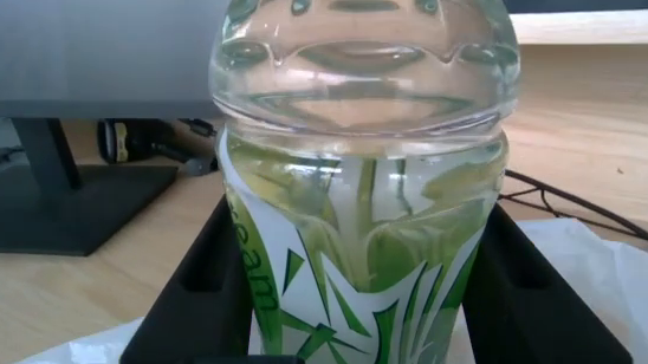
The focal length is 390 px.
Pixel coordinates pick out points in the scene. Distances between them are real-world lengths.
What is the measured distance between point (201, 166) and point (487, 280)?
425mm

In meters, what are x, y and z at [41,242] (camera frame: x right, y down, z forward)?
(-0.242, 0.052, 0.328)

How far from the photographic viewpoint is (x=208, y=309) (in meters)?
0.076

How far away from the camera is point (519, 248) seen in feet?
0.300

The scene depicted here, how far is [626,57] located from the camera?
31.4cm

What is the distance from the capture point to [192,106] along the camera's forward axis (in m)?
0.324

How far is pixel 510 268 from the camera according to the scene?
9.0cm

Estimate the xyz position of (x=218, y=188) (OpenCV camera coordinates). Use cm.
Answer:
(-12.1, 0.8, 43.9)

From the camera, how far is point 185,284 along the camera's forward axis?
3.26 inches

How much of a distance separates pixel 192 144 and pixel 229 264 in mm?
449

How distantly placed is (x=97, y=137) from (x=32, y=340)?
32.6cm

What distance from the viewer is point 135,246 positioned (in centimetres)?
33.5

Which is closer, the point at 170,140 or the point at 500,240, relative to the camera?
the point at 500,240

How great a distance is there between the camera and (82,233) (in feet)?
1.111

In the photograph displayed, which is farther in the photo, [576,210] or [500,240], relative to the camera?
[576,210]

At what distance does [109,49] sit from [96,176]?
0.595 ft

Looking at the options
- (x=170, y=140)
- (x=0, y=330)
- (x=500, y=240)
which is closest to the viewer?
(x=500, y=240)

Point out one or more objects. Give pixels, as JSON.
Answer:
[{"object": "bottle", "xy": [361, 213]}]
